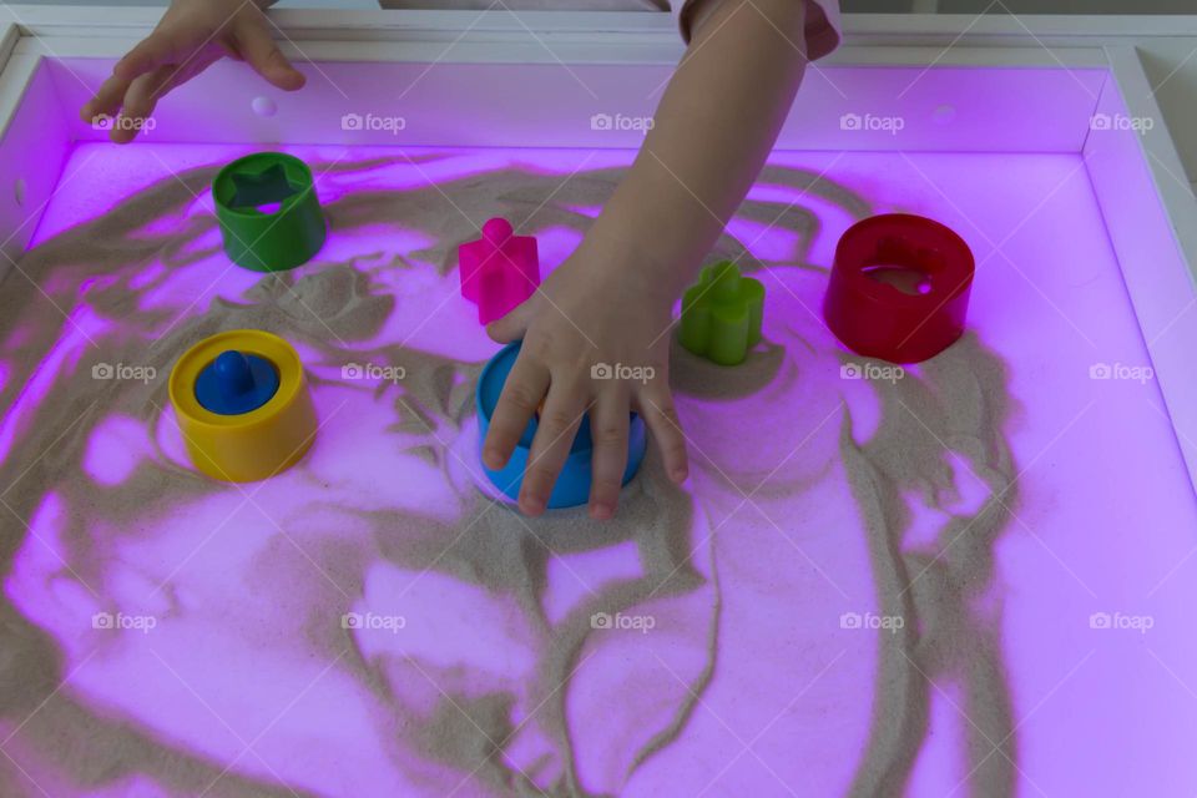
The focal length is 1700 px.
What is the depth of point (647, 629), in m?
0.657
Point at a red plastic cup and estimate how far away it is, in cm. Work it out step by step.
Pixel: (888, 304)
Edges: (849, 348), (949, 228)
Size in the image = sqrt((949 - 849)^2 + (348 - 228)^2) = 156 px
True size: about 6.7 cm
Distance from the camera = focal length * true size / size in the image = 1700 * 6.7 / 156 = 73.0 cm
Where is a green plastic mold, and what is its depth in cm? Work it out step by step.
Pixel: (268, 212)
Edges: (247, 156), (291, 268)
Size in the image = sqrt((291 - 247)^2 + (268 - 156)^2) = 120 px
True size: about 5.4 cm
Distance from the camera = focal length * true size / size in the image = 1700 * 5.4 / 120 = 76.5 cm
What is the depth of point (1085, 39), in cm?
79.0
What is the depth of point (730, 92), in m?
0.719
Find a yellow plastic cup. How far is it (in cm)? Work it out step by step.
Pixel: (253, 428)
Edges: (215, 336), (269, 475)
Size in the image = sqrt((269 - 215)^2 + (475 - 336)^2) = 149 px
True size: about 6.1 cm
Distance from the camera = focal length * true size / size in the image = 1700 * 6.1 / 149 = 69.6 cm
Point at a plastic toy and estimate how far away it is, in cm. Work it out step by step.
Pixel: (519, 458)
Edges: (475, 395), (625, 484)
Size in the image = sqrt((625 - 475)^2 + (484 - 395)^2) = 174 px
True size: about 7.0 cm
Distance from the camera = focal length * true size / size in the image = 1700 * 7.0 / 174 = 68.4 cm
